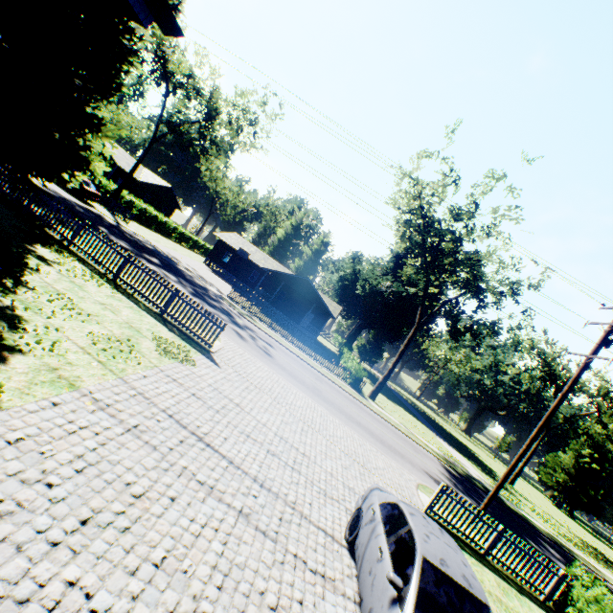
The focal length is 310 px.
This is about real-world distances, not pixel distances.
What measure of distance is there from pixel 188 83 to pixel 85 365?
38.8 meters

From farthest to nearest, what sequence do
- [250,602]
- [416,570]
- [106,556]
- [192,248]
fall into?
[192,248], [416,570], [250,602], [106,556]

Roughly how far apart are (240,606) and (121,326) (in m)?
7.77

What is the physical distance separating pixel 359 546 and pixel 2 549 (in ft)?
18.3

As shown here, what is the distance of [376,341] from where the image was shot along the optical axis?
63.0 m

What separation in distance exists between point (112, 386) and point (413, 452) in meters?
18.7

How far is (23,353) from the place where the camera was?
18.5 feet

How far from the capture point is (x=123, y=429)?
552 cm

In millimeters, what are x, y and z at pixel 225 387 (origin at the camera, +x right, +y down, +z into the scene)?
(-2655, 2655, 10055)

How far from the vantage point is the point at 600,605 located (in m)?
9.76

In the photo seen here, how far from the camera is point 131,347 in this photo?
8.46m

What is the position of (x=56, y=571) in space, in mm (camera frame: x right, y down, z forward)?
(-2577, 2736, 3166)

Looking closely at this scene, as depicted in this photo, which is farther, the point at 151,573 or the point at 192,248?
the point at 192,248

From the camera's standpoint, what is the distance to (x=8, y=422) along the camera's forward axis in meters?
4.26

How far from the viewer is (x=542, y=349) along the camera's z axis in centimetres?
4244

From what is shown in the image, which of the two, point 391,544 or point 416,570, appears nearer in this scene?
point 416,570

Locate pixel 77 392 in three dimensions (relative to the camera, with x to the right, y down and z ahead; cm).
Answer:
(-421, 157, 562)

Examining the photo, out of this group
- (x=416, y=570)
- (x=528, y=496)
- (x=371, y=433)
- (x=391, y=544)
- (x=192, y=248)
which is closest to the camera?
(x=416, y=570)

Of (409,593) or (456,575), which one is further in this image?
(456,575)

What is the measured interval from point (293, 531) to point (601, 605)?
1273 cm

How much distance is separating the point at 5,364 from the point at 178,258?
29.1 m

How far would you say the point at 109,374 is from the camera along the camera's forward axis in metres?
6.74

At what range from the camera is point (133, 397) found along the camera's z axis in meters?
6.55
